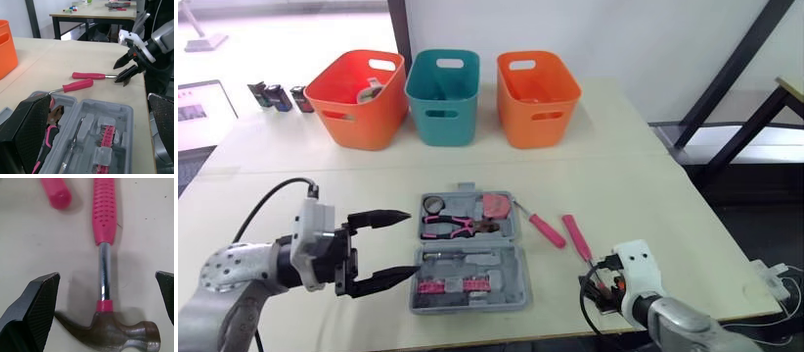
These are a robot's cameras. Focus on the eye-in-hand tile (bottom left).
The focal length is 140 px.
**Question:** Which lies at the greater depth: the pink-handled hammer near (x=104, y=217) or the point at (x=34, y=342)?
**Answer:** the pink-handled hammer near (x=104, y=217)

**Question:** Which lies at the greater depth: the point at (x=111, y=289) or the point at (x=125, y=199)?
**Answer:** the point at (x=125, y=199)

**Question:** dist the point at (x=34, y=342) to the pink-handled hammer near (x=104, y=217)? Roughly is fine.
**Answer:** 4 inches

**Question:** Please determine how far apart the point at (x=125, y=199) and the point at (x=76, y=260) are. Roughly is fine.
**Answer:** 3 inches

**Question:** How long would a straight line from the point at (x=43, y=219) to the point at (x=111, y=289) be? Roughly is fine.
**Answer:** 3 inches

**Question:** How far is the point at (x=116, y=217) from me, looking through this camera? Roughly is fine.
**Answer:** 5 inches

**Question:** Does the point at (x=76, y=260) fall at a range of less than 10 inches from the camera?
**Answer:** yes

